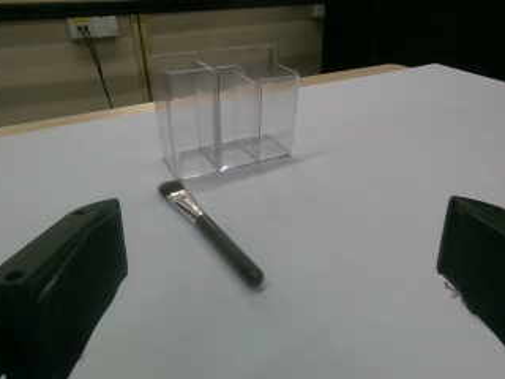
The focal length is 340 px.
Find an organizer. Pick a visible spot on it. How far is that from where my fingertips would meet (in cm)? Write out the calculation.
Where the fingertips would meet: at (277, 212), depth: about 11.4 cm
Organizer: at (226, 90), depth: about 29.0 cm
Forward = object depth - fingertip depth = 29.0 - 11.4 = 17.6 cm
Right of the fingertips: about -2.8 cm
Down from the fingertips: about -9.1 cm
Straight-line distance = sqrt(forward^2 + right^2 + down^2) = sqrt(17.6^2 + (-2.8)^2 + (-9.1)^2) = 20.0 cm
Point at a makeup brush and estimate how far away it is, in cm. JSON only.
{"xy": [172, 188], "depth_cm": 29.9}
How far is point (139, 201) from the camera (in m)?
0.294
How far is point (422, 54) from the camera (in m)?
1.292
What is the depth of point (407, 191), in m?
0.312
